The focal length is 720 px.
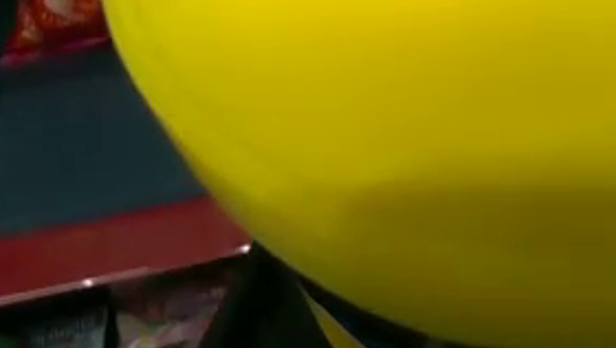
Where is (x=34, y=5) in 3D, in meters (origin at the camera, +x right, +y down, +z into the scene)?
(-0.192, -0.120, 0.549)

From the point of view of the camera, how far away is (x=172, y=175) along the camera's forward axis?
45.2 centimetres

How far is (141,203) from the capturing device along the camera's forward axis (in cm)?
43.8

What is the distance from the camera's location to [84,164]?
18.77 inches

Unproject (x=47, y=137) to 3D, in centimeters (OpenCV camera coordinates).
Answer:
(-16.8, -2.3, 50.3)

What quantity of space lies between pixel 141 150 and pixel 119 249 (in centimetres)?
7.0

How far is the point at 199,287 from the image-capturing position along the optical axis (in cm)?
88.6

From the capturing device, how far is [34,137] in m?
0.506

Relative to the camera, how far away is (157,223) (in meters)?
0.435

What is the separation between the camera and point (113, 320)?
0.889 metres

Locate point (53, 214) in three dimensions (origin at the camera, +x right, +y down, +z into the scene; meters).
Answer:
(-0.145, 0.024, 0.447)

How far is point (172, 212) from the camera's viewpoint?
0.433 meters

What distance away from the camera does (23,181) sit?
1.556 ft
